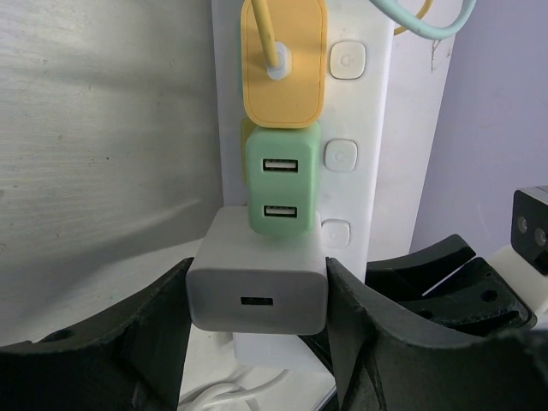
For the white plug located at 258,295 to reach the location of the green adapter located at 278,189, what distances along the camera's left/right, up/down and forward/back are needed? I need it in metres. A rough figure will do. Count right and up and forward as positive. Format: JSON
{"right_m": 0.01, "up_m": 0.04, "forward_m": 0.00}
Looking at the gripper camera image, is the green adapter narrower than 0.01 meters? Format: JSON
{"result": false}
